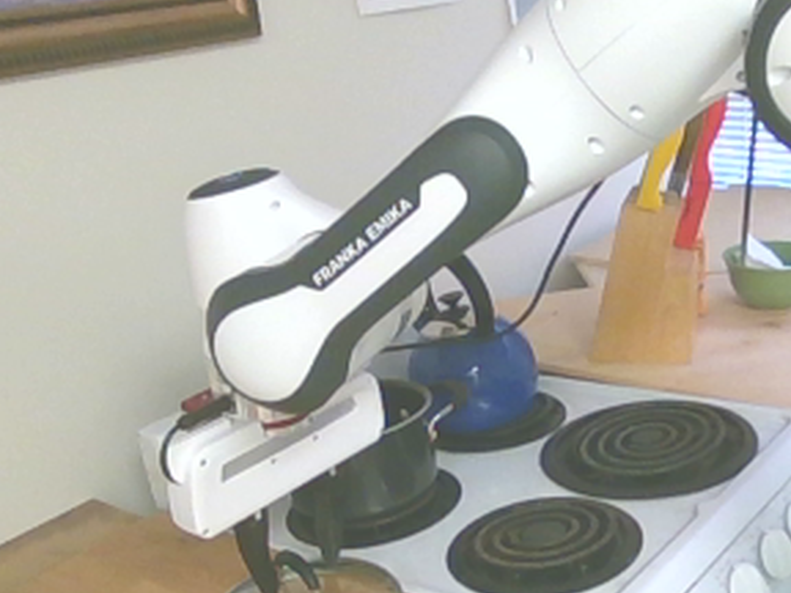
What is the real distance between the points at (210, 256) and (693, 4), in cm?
38.5
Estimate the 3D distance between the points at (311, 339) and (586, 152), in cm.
20.3
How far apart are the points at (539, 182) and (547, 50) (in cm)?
7.3
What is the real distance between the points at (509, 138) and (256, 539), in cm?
41.9
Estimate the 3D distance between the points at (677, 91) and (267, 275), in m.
0.271
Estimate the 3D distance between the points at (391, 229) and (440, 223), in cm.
3.1
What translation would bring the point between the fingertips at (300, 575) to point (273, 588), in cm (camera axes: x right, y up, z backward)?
-1.5, -0.6, 3.8
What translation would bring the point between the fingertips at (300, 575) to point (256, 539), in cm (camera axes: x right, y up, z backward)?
-2.1, 3.8, 6.5
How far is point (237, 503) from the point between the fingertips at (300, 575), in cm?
12.5
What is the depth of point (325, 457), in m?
0.907
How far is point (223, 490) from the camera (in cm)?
82.9
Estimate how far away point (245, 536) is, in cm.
87.7
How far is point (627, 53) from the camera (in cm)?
59.7
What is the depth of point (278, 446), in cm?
86.7
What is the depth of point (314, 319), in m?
0.675
